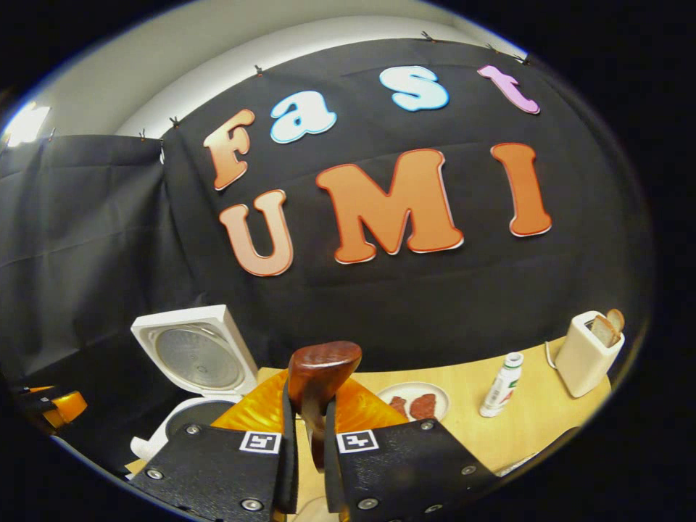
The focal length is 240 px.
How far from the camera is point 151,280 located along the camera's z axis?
746 mm

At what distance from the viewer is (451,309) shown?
61.6 centimetres

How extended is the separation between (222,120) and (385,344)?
112.1 cm

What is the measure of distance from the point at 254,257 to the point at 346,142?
21.24 inches

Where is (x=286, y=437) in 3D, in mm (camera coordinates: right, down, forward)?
(-20, 78, 64)

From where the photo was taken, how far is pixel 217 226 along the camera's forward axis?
81.6cm

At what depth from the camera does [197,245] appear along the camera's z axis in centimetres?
88.8

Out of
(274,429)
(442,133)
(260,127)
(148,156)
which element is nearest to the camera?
(274,429)

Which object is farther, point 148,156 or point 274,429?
point 148,156

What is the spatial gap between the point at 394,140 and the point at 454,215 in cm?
27.7

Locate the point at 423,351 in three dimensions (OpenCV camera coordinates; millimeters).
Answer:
(251, 321, 667)

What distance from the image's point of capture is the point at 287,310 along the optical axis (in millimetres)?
809

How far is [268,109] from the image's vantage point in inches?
24.10

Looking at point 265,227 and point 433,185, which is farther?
point 265,227

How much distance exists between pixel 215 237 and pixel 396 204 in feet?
2.332

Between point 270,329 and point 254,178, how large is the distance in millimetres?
659

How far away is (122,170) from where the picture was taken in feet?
2.011

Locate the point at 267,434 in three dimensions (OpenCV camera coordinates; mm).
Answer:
(-26, 73, 60)

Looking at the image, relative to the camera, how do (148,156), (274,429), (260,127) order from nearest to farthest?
1. (274,429)
2. (260,127)
3. (148,156)

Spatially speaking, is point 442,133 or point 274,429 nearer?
point 274,429

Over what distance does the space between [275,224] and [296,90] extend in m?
0.543

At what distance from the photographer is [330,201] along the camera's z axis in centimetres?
65.0

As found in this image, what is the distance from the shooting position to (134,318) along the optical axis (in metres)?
0.600
